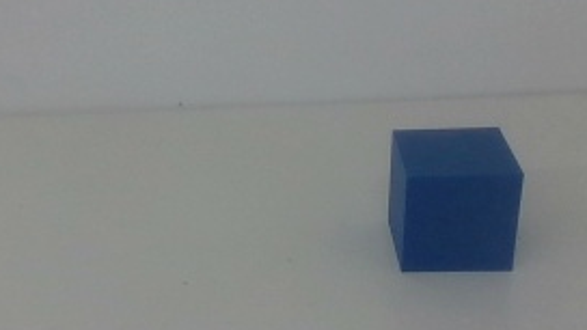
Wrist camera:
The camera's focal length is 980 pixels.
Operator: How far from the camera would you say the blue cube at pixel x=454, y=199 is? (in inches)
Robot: 17.8 inches.
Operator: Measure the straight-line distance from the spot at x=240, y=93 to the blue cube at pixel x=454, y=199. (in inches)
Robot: 9.0 inches.
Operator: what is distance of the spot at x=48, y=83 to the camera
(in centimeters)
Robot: 63.5 centimeters.
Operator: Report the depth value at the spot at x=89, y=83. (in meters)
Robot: 0.636 meters.
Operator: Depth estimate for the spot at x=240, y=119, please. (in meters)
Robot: 0.635 meters.
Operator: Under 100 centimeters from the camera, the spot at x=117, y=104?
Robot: Yes.
